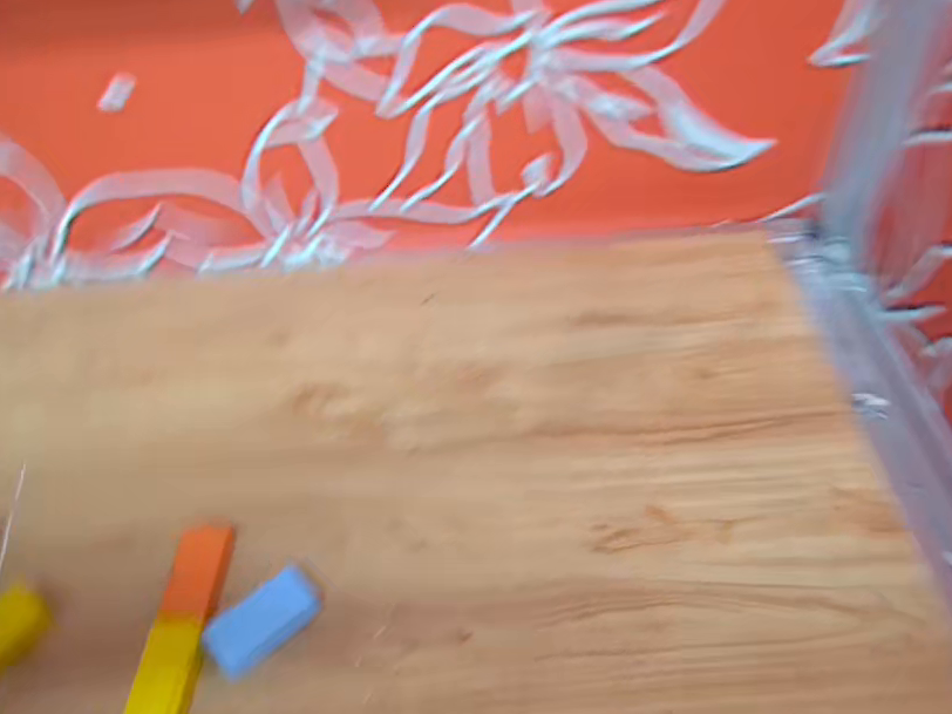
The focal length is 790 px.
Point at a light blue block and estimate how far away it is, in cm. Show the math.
Position in the image: (242, 637)
Opposite edges: (214, 657), (312, 583)
Span in the image = √((312 - 214)² + (657 - 583)²) = 123 px
True span ≈ 6.4 cm
Distance from the camera = focal length · true span / span in the image = 790 · 6.4 / 123 = 41.1 cm
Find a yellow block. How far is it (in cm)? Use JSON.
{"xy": [7, 627], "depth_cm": 44.3}
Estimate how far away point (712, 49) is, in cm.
59.4
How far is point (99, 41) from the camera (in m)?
0.586
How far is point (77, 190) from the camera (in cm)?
66.3
